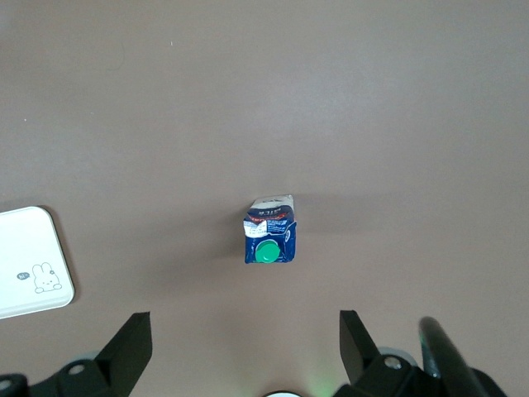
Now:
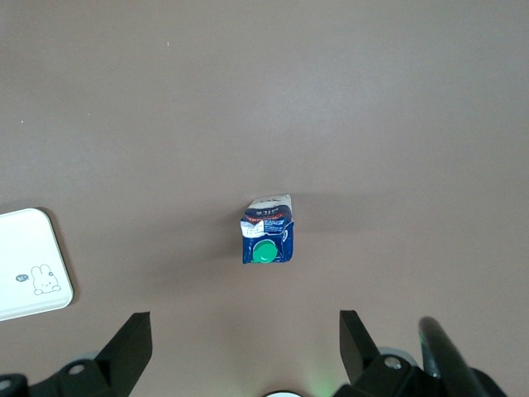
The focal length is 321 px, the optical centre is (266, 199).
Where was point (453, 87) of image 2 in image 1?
[455, 89]
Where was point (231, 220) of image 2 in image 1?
[233, 220]
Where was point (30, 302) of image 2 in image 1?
[31, 300]
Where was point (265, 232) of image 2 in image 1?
[268, 232]
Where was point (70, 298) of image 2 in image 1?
[71, 297]
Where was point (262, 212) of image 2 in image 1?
[264, 212]
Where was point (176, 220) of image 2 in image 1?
[178, 219]
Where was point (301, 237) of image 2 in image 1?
[303, 238]
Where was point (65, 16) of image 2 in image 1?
[69, 15]
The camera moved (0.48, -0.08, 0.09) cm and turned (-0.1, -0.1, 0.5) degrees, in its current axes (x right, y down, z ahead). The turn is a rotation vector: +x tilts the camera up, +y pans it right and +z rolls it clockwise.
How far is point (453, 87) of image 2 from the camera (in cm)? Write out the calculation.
Same point in image 1: (455, 89)
Lens distortion: small
With the camera's turn undone = (455, 89) rotated by (0.1, 0.1, -0.5) degrees = (455, 87)
Disparity in x = 455 − 453 = 2 px, too small to triangulate
Depth by eye ≈ 58.6 cm
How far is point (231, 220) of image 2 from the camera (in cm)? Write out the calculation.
Same point in image 1: (233, 220)
Lens distortion: small
With the camera's turn undone = (233, 220) rotated by (0.1, 0.1, -0.5) degrees = (234, 220)
Disparity in x = 234 − 231 = 3 px, too small to triangulate
Depth by eye ≈ 64.2 cm
